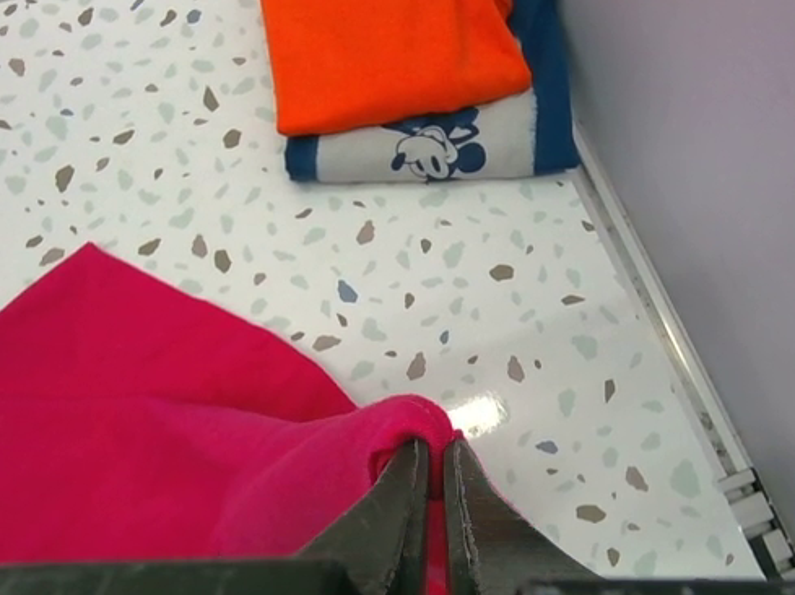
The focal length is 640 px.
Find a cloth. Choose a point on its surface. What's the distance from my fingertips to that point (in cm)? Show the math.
Where the fingertips would meet: at (436, 454), depth ≈ 14.9 cm
Cloth: at (369, 51), depth ≈ 48.8 cm
Forward = object depth - fingertip depth = 48.8 - 14.9 = 33.9 cm
Right of the fingertips ≈ -5.4 cm
Down from the fingertips ≈ -26.8 cm
Distance = √(forward² + right² + down²) = √(33.9² + (-5.4)² + (-26.8)²) = 43.6 cm
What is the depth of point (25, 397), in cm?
45.7
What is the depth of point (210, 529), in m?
0.415
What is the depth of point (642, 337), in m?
0.496
